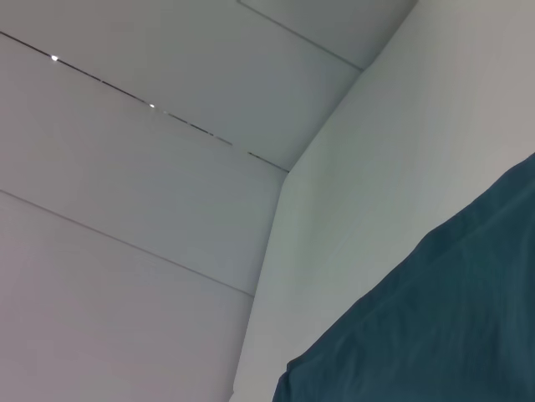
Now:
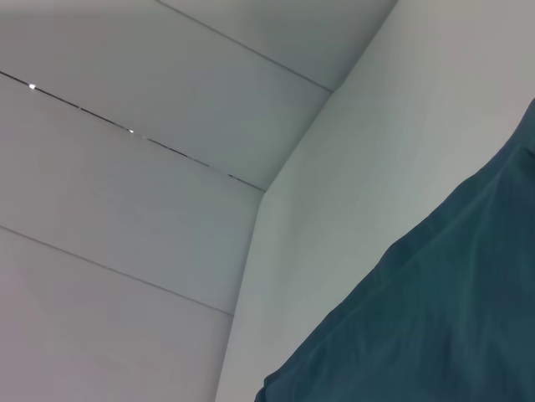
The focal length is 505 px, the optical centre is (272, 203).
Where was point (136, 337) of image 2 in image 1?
[156, 314]
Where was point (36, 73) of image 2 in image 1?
[58, 45]
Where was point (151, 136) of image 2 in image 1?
[173, 113]
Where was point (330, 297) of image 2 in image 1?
[359, 284]
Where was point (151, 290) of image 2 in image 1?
[172, 268]
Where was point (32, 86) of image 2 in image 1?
[54, 58]
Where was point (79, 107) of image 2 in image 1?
[102, 81]
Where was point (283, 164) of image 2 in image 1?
[307, 144]
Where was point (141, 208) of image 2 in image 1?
[163, 185]
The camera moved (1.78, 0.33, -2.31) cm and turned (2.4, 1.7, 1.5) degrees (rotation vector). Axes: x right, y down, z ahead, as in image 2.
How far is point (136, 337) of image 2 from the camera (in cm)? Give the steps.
Same point in image 1: (156, 314)
Lens distortion: small
With the camera's turn undone = (156, 314) rotated by (-2.4, -1.7, -1.5) degrees = (142, 341)
Disparity in x = 142 - 136 = 6 px, too small to triangulate
Estimated depth ≈ 102.1 cm
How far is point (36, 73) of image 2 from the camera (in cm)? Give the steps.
Same point in image 1: (58, 45)
Lens distortion: small
With the camera's turn undone = (58, 45) rotated by (-2.4, -1.7, -1.5) degrees = (39, 72)
Disparity in x = 39 - 36 = 3 px, too small to triangulate
Estimated depth ≈ 120.1 cm
